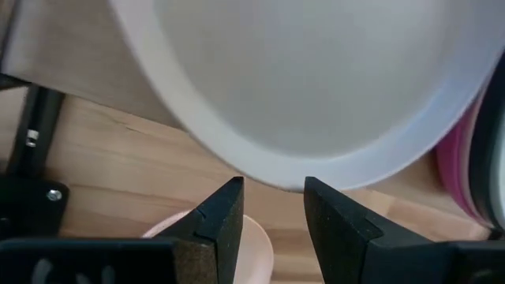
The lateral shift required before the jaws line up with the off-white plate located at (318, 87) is 2.3 cm to the right.
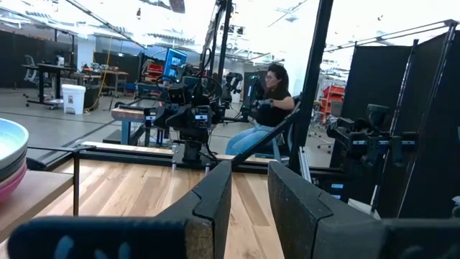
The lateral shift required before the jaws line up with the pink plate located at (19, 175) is 21.0 cm to the left.
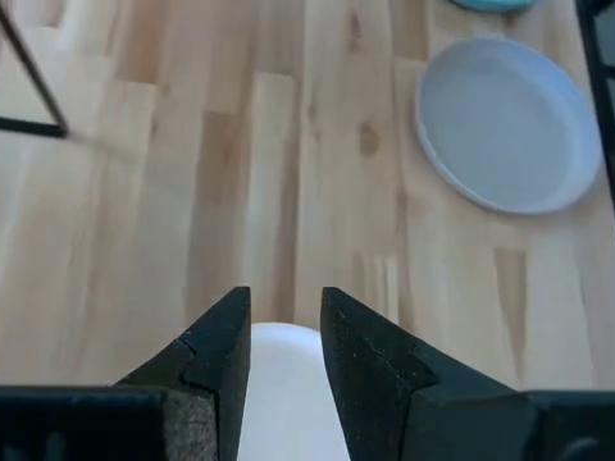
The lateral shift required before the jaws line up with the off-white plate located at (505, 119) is 23.9 cm to the right.
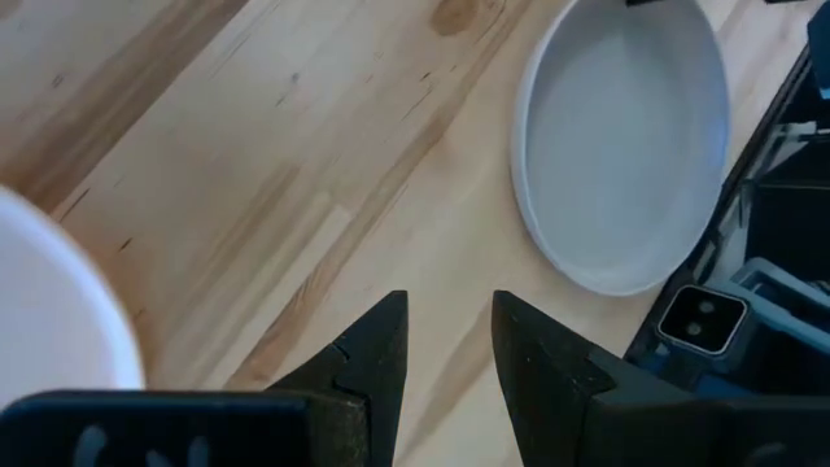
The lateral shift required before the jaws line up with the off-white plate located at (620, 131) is 11.9 cm to the right.
